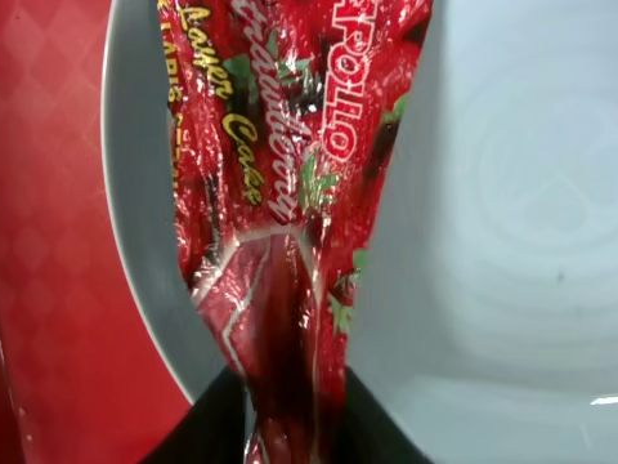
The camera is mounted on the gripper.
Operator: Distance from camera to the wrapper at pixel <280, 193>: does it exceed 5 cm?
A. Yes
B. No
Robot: A.
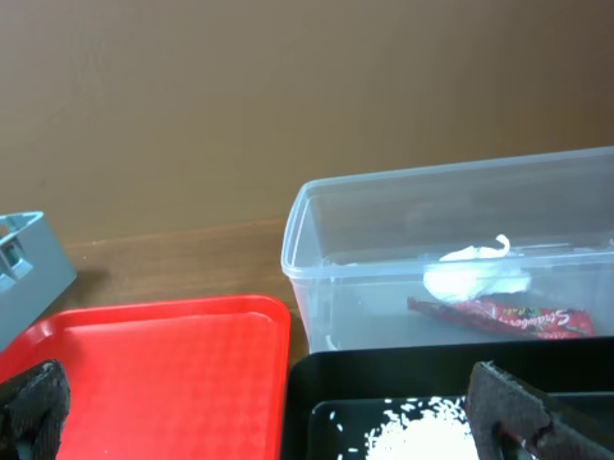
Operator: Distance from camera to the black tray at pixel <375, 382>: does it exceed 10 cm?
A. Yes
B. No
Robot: A.
